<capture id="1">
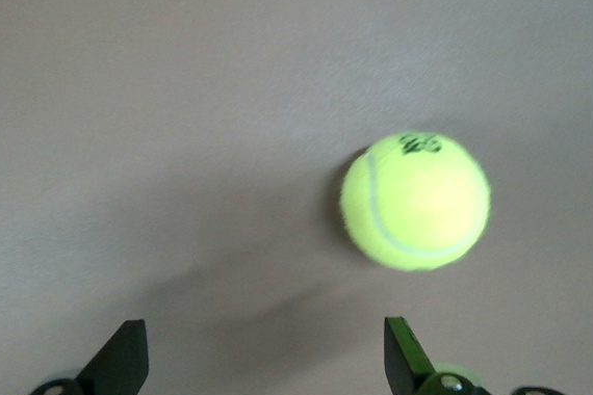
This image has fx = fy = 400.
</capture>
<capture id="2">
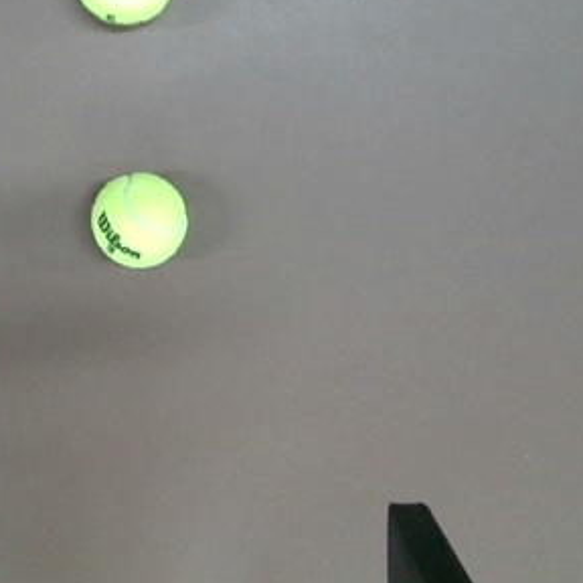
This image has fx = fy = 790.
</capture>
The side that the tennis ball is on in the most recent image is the left.
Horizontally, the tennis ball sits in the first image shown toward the right.
